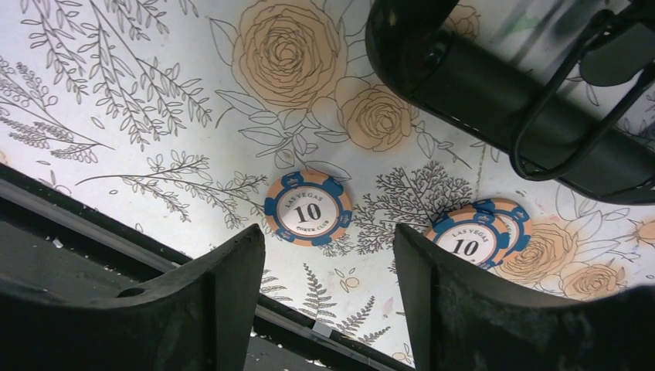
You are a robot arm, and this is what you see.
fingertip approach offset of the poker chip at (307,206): 0.009 meters
